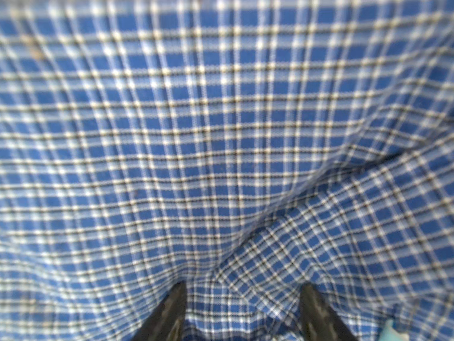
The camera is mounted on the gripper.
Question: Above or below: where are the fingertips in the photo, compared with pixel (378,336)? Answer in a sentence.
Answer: The fingertips appear above pixel (378,336) in the photo.

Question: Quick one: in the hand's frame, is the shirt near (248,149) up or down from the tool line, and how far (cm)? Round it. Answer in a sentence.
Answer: Relative to where the jaws point in the wrist view, the shirt is 6 cm up.

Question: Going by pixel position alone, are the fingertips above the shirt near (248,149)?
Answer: No.

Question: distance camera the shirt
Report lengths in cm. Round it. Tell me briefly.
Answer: The shirt lies at roughly 8 cm from the camera.

